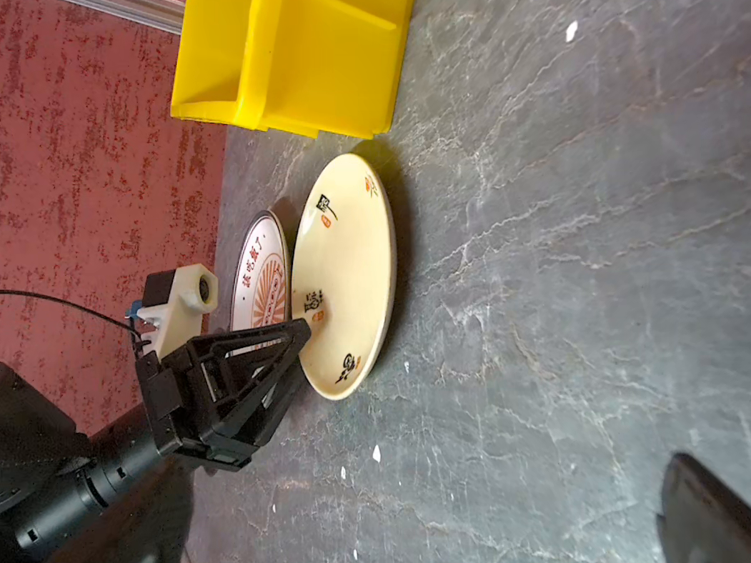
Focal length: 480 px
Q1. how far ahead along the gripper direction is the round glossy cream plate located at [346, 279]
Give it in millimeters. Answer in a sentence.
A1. The axial distance from the jaws to the round glossy cream plate located at [346, 279] is 223mm.

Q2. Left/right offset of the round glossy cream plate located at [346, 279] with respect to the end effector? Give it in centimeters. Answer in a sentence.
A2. The left/right displacement of the round glossy cream plate located at [346, 279] relative to the tool tip is 4.7cm to the left.

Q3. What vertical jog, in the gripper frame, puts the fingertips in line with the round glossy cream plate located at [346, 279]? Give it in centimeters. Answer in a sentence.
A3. The TCP, moving up or down in the gripper frame to center on the round glossy cream plate located at [346, 279], needs to go 10.5cm down.

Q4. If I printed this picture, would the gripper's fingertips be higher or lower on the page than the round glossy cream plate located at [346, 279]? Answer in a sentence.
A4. The gripper's fingertips are lower in the picture.

